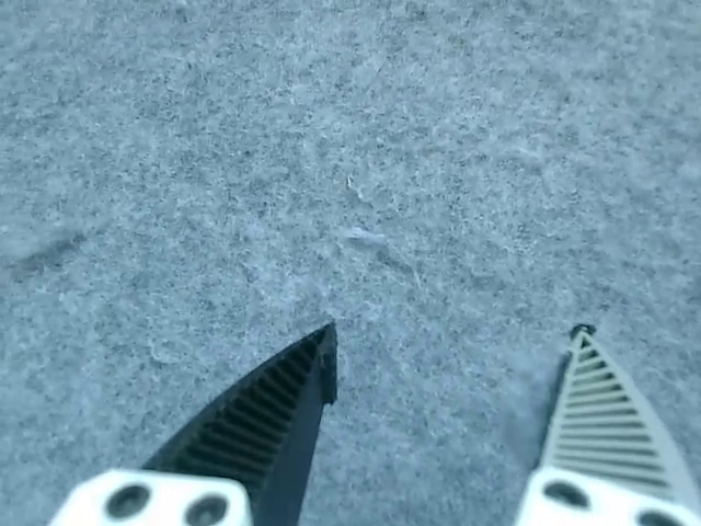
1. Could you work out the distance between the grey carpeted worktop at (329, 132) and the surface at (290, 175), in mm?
I get 20 mm.
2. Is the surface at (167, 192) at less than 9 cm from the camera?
no
